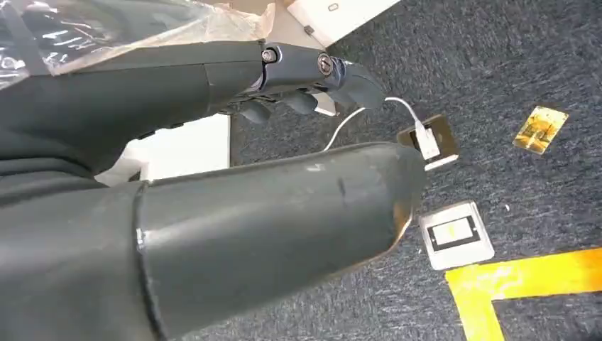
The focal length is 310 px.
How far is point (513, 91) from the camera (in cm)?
59.9
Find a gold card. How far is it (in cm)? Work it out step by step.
Position in the image: (546, 120)
Endpoints: (526, 149), (553, 109)
Apparent span = √((553 - 526)² + (149 - 109)²) = 48 px
Real span ≈ 8.7 cm
Depth = focal length × real span / apparent span = 310 × 8.7 / 48 = 56.2 cm
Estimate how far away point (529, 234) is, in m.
0.522
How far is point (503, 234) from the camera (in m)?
0.544
